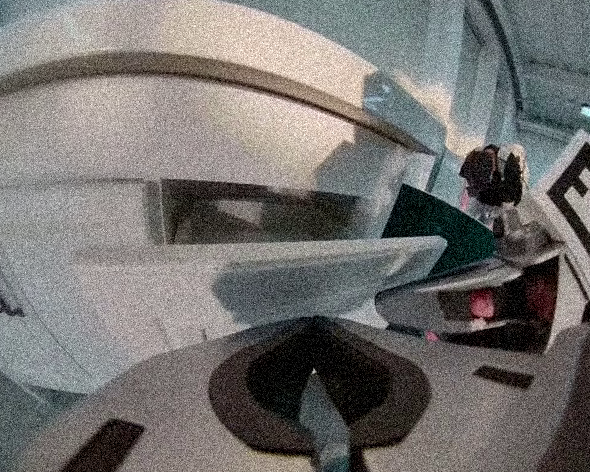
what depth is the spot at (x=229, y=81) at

0.124 metres

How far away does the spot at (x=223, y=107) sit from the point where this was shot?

0.133 metres

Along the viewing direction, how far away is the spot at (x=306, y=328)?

0.094 metres

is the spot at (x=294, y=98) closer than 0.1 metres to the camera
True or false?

false

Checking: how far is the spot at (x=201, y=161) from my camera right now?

0.148 metres

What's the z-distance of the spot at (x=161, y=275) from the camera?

0.085 metres

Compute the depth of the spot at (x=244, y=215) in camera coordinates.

0.331 metres

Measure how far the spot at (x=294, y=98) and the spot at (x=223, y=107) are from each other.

0.067 metres

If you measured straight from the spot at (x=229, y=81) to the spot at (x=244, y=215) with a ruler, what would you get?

0.230 metres

